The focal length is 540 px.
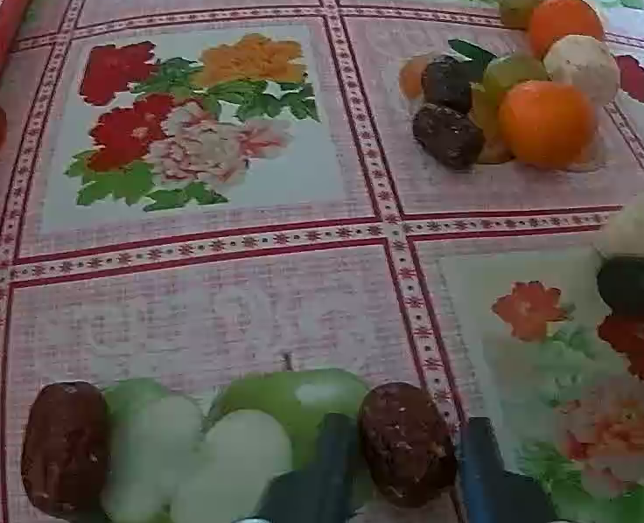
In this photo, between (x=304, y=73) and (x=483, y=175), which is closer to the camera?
(x=483, y=175)

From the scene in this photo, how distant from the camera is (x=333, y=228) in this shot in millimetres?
161

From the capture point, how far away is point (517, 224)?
17.0cm

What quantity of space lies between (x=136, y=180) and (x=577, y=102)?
0.15 m

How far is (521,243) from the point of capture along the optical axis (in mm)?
166

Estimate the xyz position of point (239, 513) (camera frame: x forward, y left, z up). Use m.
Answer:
(0.115, 0.021, -0.058)

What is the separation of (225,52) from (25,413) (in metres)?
0.15

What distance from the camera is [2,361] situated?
0.13 m

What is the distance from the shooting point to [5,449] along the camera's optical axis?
11.7 centimetres

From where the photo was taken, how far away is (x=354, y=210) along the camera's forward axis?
166 mm

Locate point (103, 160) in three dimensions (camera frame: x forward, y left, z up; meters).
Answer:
(0.169, 0.074, 0.034)

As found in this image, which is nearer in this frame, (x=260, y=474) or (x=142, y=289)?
(x=260, y=474)

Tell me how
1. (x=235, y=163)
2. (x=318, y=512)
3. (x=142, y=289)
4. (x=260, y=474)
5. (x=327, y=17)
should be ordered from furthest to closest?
(x=327, y=17), (x=235, y=163), (x=142, y=289), (x=260, y=474), (x=318, y=512)

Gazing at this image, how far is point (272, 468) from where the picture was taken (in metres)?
0.12

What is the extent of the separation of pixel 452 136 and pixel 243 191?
0.07 metres

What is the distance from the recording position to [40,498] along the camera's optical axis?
9.9cm

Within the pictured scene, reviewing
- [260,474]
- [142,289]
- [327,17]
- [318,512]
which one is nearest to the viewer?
[318,512]

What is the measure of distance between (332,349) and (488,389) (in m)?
0.04

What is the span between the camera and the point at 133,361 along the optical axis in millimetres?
134

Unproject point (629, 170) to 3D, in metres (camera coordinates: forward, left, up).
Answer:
(0.193, -0.124, 0.039)

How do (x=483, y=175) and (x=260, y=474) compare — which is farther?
(x=483, y=175)

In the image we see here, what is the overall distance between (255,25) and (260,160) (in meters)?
0.08

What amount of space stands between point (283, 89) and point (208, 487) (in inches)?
5.51
